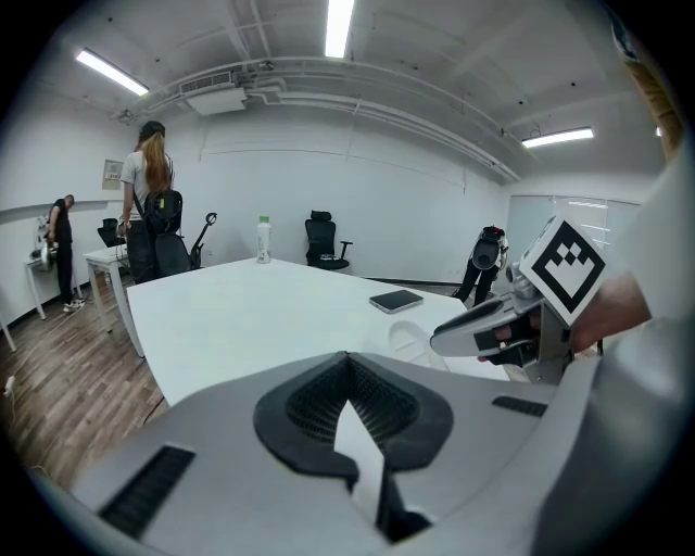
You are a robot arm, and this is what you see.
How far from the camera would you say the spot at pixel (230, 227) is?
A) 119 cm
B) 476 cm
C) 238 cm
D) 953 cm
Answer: C
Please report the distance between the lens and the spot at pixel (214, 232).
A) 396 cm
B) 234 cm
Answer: B
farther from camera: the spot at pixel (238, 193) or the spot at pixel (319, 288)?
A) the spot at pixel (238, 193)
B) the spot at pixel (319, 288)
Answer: A
